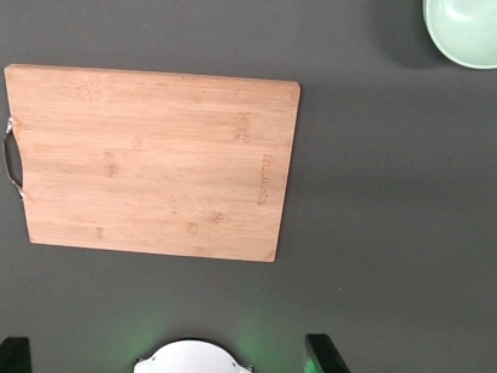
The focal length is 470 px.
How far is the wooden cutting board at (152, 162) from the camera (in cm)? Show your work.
Real size ≈ 32.3 cm
Endpoints: (21, 153), (287, 172)
Apparent size = √((287 − 21)² + (172 − 153)²) = 267 px
Depth = focal length × real size ÷ apparent size = 470 × 32.3 ÷ 267 = 56.9 cm
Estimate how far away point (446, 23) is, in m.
0.464
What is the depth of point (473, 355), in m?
0.682
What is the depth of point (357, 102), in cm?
52.4
